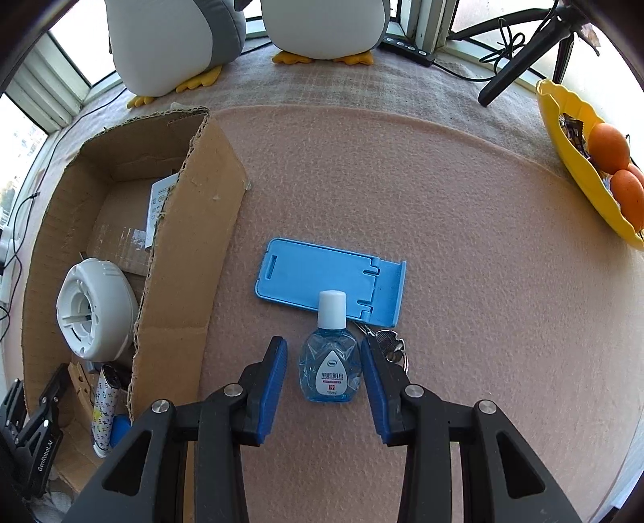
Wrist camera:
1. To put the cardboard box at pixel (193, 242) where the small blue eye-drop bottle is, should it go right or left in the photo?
right
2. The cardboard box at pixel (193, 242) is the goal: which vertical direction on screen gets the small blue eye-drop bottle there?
up
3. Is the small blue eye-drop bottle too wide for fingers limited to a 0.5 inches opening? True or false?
True.
